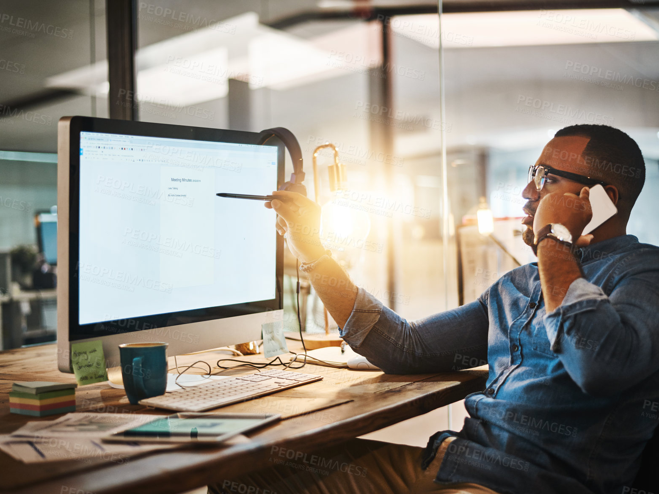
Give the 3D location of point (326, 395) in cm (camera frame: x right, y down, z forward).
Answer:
(-1, 29, 102)

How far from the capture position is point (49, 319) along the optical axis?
4.00 meters

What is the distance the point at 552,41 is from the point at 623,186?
903 mm

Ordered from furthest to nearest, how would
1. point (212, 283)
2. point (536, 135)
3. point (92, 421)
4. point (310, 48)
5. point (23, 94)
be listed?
point (23, 94)
point (310, 48)
point (536, 135)
point (212, 283)
point (92, 421)

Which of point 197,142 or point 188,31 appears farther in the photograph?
point 188,31

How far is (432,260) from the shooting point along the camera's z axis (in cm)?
213

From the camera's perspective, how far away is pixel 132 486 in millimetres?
591

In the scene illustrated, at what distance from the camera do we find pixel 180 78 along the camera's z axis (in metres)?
2.87

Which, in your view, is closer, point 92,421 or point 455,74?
point 92,421

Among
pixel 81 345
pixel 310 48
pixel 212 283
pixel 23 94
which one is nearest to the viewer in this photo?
pixel 81 345

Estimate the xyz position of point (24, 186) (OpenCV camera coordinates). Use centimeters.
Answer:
(-212, -42, 364)

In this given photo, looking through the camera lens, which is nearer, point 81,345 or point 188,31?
point 81,345

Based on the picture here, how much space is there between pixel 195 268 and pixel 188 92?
194 cm

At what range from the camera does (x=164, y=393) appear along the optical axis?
1002mm

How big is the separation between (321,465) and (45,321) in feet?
11.5

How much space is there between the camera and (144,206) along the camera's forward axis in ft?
3.55

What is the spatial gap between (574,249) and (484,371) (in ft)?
1.24

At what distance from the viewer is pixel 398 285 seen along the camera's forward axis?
2.33 metres

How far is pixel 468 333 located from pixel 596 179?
46 cm

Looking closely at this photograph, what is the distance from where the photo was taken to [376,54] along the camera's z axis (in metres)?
2.38

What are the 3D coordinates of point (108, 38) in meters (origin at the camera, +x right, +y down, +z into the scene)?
(-0.93, -0.88, 2.20)

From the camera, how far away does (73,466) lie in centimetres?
65

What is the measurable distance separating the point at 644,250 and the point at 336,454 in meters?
0.80
